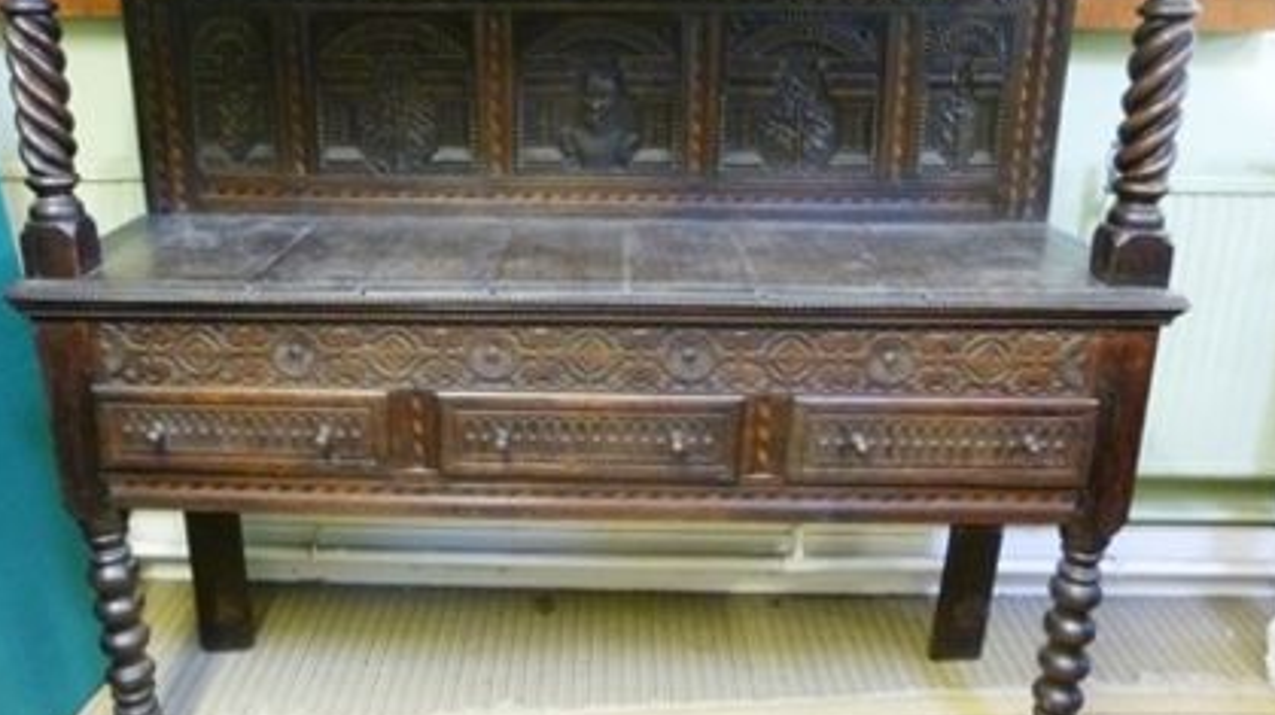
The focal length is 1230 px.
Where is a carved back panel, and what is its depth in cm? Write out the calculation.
Location: (594, 62)
Endpoints: (138, 53), (1060, 62)
Size in the image = √((1060 − 138)² + (62 − 53)²) = 922 px
True size ≈ 149.5 cm
Depth = focal length × true size / size in the image = 1230 × 149.5 / 922 = 199.4 cm
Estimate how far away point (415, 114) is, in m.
2.036
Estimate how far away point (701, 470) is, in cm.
173.6
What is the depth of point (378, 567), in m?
2.437
